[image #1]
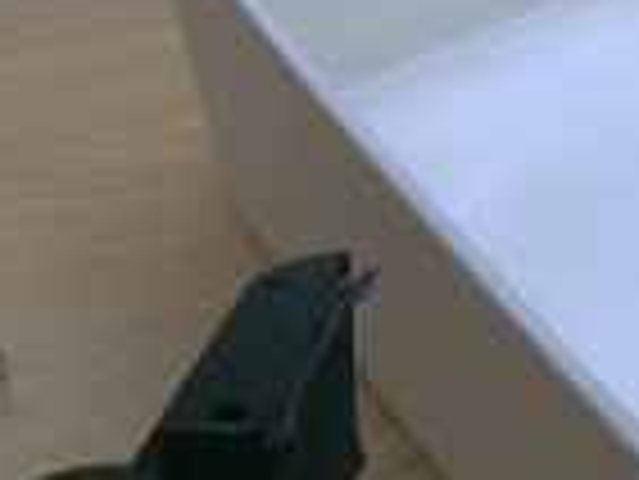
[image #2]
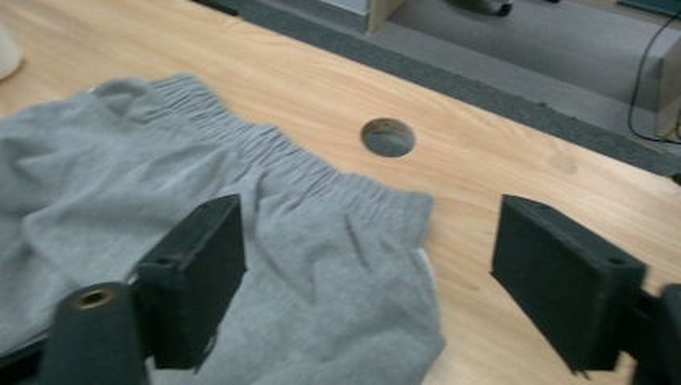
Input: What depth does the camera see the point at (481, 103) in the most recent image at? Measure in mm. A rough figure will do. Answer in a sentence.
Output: I'd say 1254 millimeters.
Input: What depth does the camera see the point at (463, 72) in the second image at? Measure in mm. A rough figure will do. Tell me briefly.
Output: Looks like 1360 millimeters.
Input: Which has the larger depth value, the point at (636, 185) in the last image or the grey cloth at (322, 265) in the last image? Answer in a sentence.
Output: The point at (636, 185) in the last image is more distant.
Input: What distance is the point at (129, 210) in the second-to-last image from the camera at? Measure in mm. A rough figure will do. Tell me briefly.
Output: Depth: 245 millimeters.
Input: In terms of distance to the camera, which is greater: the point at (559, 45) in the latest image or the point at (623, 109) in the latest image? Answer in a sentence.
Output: The point at (559, 45) in the latest image sits farther back.
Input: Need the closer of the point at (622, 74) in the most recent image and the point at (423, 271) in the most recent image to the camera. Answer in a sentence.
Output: The point at (423, 271) in the most recent image sits closer.
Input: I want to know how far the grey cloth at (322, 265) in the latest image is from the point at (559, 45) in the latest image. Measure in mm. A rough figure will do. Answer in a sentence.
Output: I'd say 1734 millimeters.
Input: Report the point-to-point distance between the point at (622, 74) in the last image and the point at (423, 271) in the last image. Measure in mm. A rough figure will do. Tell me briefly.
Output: approx 1676 millimeters
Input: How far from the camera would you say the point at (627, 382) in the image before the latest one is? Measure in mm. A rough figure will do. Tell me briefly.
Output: Roughly 206 millimeters from the viewpoint.
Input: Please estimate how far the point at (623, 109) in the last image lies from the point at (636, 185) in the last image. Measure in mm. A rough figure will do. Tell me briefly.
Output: Close to 1285 millimeters.
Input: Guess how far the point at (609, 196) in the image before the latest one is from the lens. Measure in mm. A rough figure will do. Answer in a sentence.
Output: It's roughly 235 millimeters from the lens.
